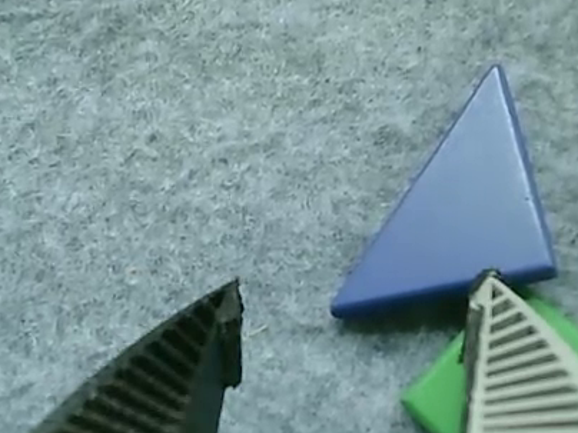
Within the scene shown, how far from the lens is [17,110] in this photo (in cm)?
17.7

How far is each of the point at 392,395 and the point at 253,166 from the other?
0.204 feet

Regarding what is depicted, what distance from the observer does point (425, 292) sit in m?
0.13

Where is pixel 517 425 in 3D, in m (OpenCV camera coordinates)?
(0.027, 0.025, 0.078)

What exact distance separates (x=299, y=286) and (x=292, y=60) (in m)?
0.06

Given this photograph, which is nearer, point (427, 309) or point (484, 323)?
point (484, 323)

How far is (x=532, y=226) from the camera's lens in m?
0.13

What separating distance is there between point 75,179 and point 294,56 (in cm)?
6.6

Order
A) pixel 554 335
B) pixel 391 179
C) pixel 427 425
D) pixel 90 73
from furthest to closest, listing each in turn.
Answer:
1. pixel 90 73
2. pixel 391 179
3. pixel 427 425
4. pixel 554 335

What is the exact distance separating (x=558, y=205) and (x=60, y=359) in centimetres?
12.3

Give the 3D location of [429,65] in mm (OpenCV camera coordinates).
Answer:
(33, -36, 153)

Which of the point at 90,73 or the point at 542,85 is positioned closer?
the point at 542,85

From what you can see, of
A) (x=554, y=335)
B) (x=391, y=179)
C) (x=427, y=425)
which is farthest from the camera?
(x=391, y=179)

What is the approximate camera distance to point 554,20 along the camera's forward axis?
148 millimetres

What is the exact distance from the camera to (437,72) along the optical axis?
152 mm

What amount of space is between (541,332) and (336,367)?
0.06 metres

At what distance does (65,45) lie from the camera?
176mm

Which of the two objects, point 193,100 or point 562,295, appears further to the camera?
point 193,100

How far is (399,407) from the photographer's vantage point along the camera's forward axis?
0.14 m

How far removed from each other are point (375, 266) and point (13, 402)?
97 millimetres

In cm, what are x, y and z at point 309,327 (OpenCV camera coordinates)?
(0.5, 2.6, 14.9)

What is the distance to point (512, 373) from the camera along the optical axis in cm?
8.7

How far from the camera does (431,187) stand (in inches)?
5.41
